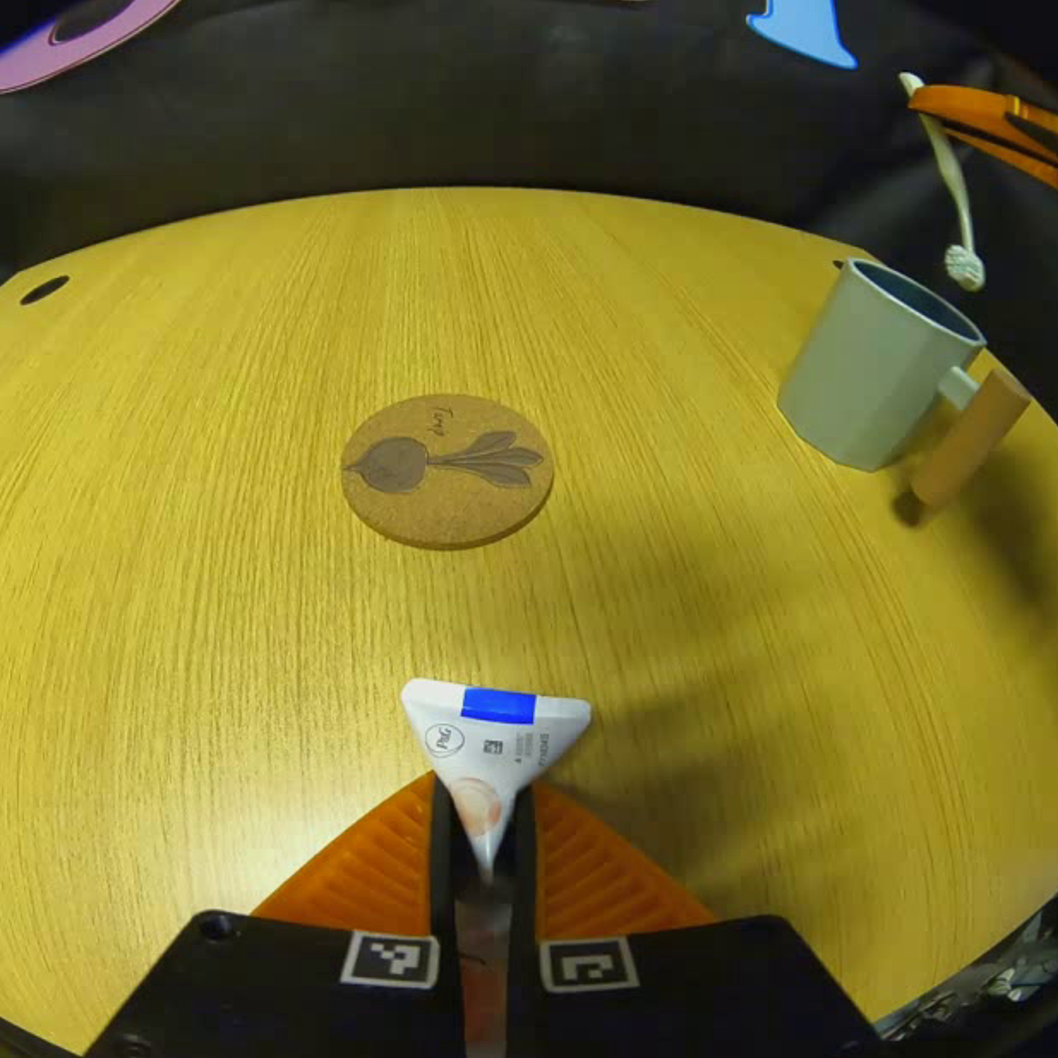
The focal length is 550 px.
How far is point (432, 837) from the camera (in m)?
0.106
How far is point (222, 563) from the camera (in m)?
0.184
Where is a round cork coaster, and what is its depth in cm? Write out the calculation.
Location: (444, 460)
Opposite edges: (342, 471), (553, 471)
Apparent span = 553 - 342 = 211 px
Physical span ≈ 8.3 cm
Distance = focal length × physical span / apparent span = 550 × 8.3 / 211 = 21.6 cm
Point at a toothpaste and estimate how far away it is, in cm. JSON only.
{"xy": [498, 734], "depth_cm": 13.0}
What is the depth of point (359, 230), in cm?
36.1
